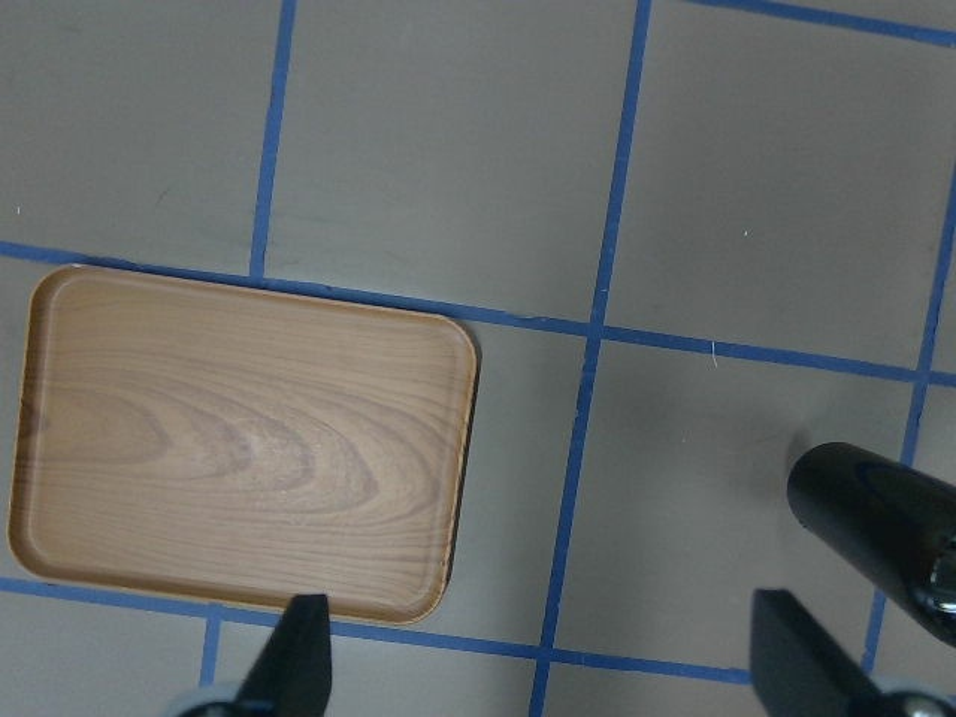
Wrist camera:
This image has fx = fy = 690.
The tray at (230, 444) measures 312mm across.
